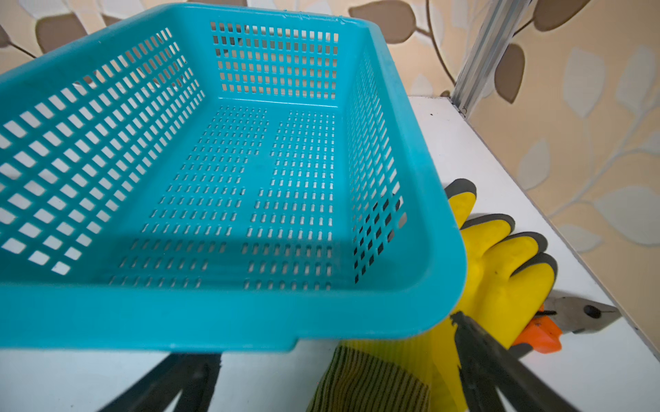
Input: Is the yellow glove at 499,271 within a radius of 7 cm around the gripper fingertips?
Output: No.
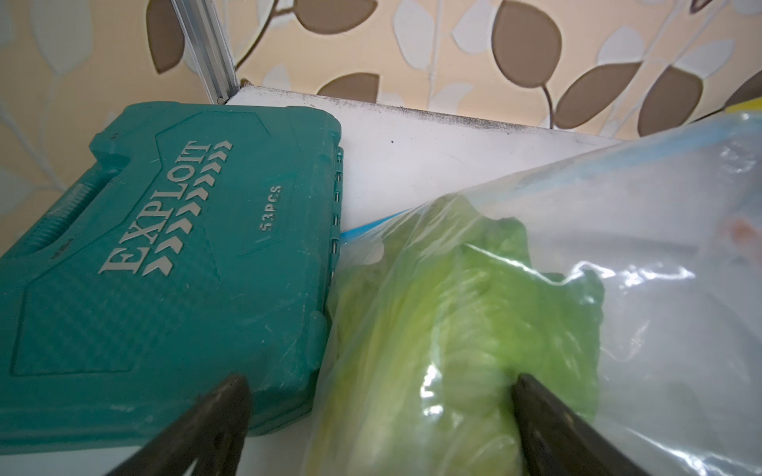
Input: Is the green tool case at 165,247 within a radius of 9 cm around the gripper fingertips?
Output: No.
